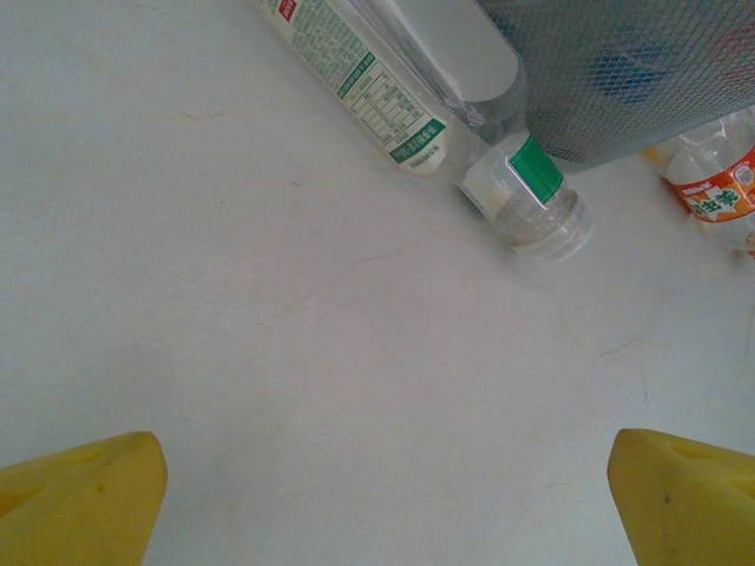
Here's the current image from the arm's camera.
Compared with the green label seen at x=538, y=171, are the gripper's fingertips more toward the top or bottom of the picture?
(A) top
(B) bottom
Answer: (B) bottom
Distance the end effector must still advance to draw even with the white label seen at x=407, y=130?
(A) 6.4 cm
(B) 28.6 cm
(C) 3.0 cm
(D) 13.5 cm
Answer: (D) 13.5 cm
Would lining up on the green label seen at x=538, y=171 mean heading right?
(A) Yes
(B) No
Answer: (A) Yes
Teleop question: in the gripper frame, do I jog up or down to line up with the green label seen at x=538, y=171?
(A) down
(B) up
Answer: (B) up
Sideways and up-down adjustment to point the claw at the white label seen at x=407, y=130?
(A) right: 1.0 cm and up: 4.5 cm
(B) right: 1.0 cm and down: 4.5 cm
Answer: (A) right: 1.0 cm and up: 4.5 cm
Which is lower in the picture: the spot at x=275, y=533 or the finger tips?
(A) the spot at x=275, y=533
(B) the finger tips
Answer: (A) the spot at x=275, y=533
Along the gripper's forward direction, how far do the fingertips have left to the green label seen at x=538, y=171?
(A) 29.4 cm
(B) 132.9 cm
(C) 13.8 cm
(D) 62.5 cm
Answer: (C) 13.8 cm
